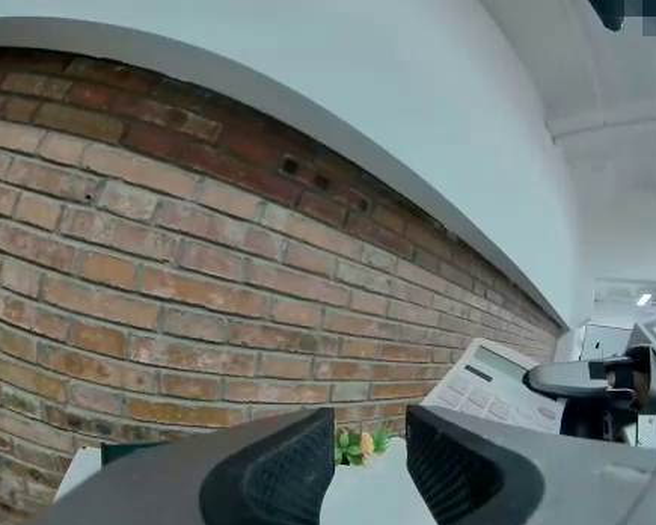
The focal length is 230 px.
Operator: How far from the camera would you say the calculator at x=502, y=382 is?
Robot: 16.1 cm.
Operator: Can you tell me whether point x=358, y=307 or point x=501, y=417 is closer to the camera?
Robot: Point x=501, y=417.
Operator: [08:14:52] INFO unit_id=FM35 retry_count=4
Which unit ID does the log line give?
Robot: The log line gives the unit ID as FM35.
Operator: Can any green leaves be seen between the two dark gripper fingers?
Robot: Yes, there are green leaves visible between the fingers.
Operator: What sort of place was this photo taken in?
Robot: It was taken indoors, in a room with a brick wall and white upper surfaces.
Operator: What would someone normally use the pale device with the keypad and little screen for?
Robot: Doing arithmetic
